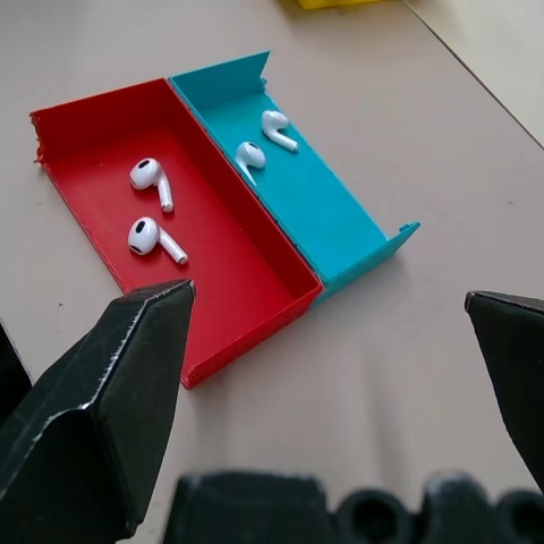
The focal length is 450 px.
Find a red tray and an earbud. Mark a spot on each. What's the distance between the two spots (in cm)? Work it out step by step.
Red tray: pixel (255, 283), depth ≈ 23.6 cm
Earbud: pixel (146, 175), depth ≈ 23.6 cm
Gap across the image ≈ 8.2 cm
Depth gap = 23.6 - 23.6 = 0.0 cm
Straight-line distance = sqrt(gap across the image^2 + depth gap^2) = sqrt(8.2^2 + 0.0^2) = 8.2 cm
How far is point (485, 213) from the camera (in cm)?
31.5
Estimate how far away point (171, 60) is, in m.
0.298
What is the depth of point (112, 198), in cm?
23.6
